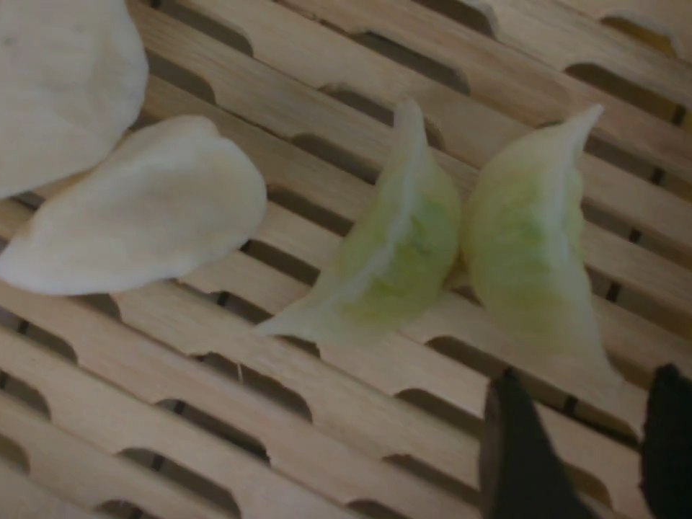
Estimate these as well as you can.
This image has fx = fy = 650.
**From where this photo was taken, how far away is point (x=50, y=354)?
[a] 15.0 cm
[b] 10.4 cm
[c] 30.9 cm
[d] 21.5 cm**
a

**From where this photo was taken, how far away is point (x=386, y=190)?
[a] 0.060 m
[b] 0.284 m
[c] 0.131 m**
c

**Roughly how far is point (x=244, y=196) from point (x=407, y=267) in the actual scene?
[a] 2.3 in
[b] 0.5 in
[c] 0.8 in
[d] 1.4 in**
d

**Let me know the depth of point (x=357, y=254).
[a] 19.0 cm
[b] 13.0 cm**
b

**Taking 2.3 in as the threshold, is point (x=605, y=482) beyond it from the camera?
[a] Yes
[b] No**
a

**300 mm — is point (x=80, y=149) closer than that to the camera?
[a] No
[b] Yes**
b

